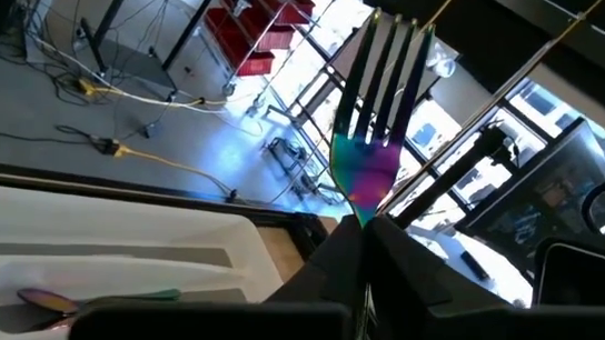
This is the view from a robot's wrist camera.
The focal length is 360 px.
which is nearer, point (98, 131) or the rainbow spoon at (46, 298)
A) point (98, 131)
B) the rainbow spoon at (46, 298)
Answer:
B)
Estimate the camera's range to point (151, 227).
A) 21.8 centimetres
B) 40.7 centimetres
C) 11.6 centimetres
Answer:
B)
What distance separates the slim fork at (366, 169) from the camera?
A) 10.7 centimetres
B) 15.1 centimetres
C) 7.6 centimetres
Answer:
A)
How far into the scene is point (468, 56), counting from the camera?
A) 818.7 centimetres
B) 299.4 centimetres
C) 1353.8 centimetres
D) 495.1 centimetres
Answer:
B)
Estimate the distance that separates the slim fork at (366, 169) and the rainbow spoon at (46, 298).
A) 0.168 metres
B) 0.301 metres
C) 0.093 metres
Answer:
B)
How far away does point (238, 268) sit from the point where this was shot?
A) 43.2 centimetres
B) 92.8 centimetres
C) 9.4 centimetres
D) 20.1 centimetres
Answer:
A)
